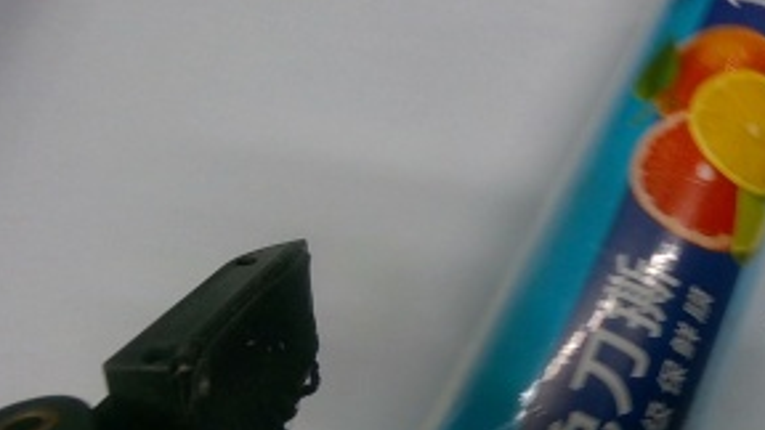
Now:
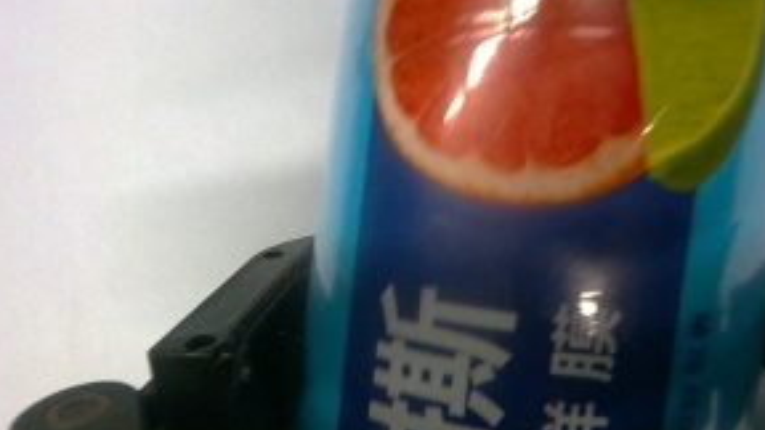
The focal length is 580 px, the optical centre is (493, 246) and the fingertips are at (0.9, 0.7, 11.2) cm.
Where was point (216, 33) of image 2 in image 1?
[431, 143]
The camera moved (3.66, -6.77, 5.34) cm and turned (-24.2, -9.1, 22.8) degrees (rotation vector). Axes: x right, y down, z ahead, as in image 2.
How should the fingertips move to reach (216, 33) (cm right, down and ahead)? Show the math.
Same point in image 1: (431, 143)
Lens distortion: small
Corrected for the turn = (431, 143) rotated by (24.2, 9.1, -22.8) degrees = (424, -118)
Disparity in x = 424 − 216 = 208 px
Pixels from centre = 424 − 493 = -69 px
Depth = (focal length × move right − pixels from centre × move ahead) ÷ disparity = (580 × 3.66 − (-69) × 5.34) ÷ 208 = (2122.8 − (-368.46)) ÷ 208 = 2491.26 ÷ 208 = 12.0 cm
Right of the camera = (x − centre x) × depth ÷ focal length = (216 − 493) × 12.0 ÷ 580 = -5.7 cm
Down from the camera = (y − centre y) × depth ÷ focal length = (33 − 246) × 12.0 ÷ 580 = -4.4 cm
Offset = (right, down, depth) − fingertips = (-5.7, -4.4, 12.0) − (0.9, 0.7, 11.2) = (-6.6, -5.1, 0.8) cm
Between the fingers? no
